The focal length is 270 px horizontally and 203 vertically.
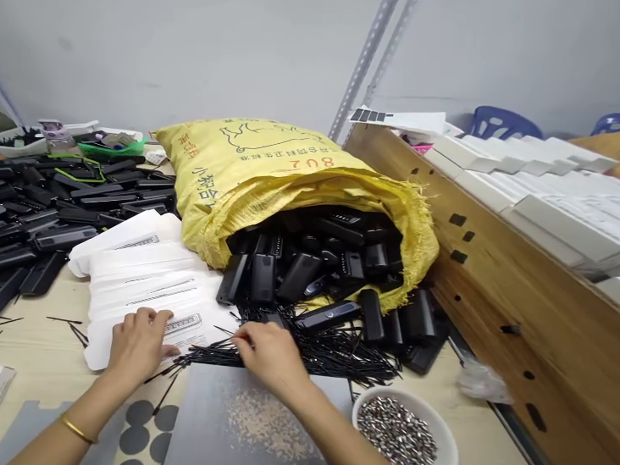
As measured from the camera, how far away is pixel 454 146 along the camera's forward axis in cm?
63.1

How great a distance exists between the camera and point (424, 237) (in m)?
0.525

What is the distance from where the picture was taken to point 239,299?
46.4 cm

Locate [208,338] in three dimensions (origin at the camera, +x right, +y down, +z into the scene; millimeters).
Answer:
(-161, 227, 393)

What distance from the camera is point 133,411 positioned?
0.942 feet

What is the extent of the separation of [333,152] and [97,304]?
0.635m

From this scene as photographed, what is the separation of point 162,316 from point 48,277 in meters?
0.286

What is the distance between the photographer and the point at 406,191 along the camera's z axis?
50.9cm

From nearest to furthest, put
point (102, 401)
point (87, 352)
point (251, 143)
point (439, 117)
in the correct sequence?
point (102, 401)
point (87, 352)
point (251, 143)
point (439, 117)

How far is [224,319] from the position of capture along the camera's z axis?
42.0 centimetres

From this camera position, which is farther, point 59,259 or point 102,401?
point 59,259

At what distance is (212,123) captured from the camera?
69.4 cm

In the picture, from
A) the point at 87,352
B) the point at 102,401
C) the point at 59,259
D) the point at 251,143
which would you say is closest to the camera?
the point at 102,401

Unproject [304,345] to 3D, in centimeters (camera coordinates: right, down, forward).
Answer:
(-1.0, 24.2, 43.1)

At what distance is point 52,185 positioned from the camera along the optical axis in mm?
579

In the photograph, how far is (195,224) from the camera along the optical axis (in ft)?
1.558

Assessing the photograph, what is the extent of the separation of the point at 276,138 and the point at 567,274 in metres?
0.584

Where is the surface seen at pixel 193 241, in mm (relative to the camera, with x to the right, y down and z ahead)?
(-221, 21, 470)

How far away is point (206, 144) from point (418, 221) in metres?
0.518

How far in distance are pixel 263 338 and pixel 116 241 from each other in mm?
379

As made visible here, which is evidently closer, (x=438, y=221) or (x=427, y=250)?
(x=427, y=250)

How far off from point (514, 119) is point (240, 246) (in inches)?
60.22

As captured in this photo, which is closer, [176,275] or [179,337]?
[179,337]
